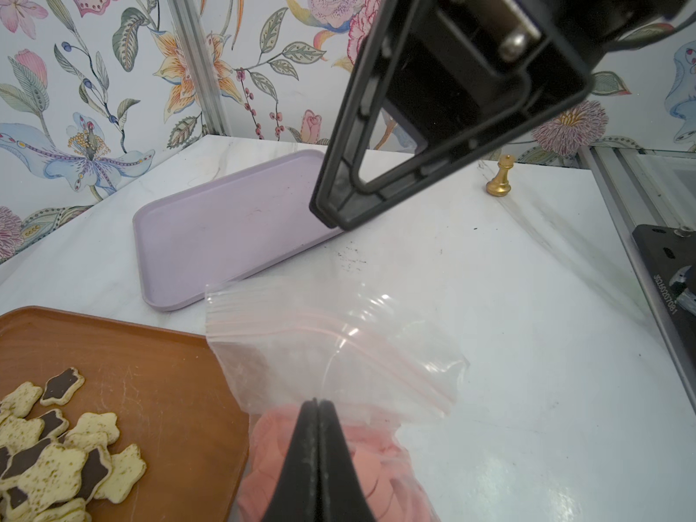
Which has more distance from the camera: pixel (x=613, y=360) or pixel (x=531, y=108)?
pixel (x=613, y=360)
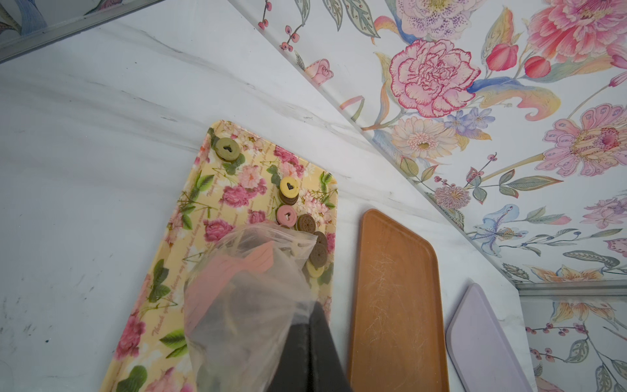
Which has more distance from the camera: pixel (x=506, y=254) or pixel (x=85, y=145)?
pixel (x=506, y=254)
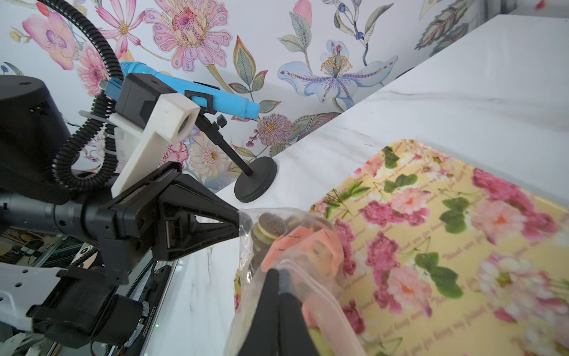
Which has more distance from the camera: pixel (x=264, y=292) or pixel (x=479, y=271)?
pixel (x=479, y=271)
